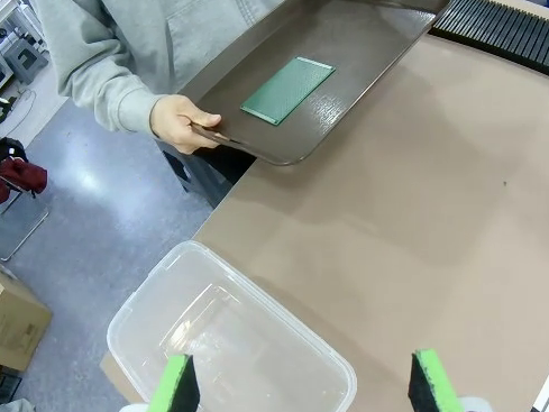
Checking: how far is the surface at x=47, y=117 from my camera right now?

roughly 2820 millimeters

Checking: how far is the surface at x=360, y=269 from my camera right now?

roughly 569 millimeters

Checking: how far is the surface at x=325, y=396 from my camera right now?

roughly 494 millimeters

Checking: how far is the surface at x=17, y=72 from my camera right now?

roughly 3239 millimeters

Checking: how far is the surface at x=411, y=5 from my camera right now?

roughly 592 millimeters

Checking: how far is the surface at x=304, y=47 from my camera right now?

roughly 635 millimeters

